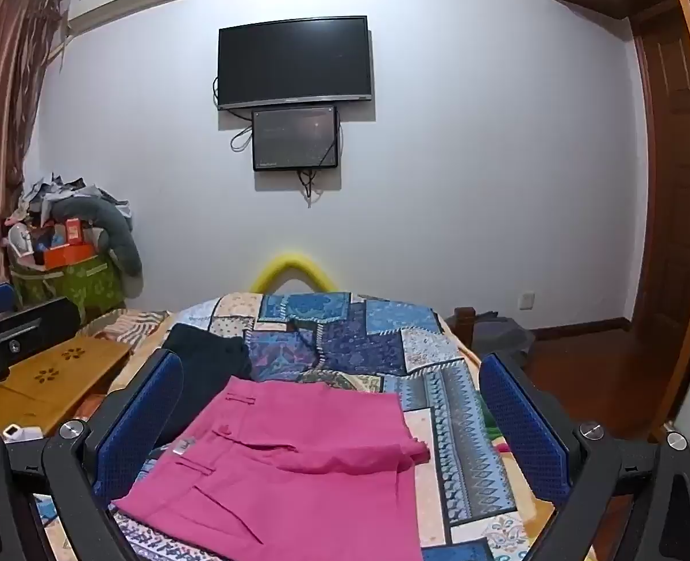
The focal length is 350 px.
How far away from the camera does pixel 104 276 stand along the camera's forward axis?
158.4 cm

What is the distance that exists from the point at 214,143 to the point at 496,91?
1465 mm

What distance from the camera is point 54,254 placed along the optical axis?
4.176 feet

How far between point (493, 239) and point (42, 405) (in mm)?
1937

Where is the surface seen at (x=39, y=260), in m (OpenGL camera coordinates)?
(-1.495, 0.070, -1.269)

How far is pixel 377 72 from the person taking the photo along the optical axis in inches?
58.69

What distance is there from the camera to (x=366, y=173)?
5.363ft

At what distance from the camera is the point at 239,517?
0.28m

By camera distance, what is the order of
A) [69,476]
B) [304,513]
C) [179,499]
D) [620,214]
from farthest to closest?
[620,214], [304,513], [179,499], [69,476]

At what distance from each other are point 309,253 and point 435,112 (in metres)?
0.93

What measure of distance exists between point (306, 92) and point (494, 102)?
0.94 m

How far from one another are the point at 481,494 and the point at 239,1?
210.4 centimetres

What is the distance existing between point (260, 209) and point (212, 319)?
2.859 ft

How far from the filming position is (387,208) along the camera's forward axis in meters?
1.68

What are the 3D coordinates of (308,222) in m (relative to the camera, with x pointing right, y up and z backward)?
(-0.178, 0.279, -1.702)

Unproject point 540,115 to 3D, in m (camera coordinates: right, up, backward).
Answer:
(1.052, 0.852, -1.531)

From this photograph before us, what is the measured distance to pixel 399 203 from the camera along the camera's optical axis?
1674 millimetres

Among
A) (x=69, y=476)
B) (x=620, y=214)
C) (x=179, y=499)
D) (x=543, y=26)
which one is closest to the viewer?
(x=69, y=476)

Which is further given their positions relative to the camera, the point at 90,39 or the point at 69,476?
the point at 90,39

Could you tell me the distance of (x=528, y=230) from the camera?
1.71 m

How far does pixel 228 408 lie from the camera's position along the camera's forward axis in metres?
0.54

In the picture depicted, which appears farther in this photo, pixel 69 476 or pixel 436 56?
pixel 436 56

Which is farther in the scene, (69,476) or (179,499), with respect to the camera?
(179,499)
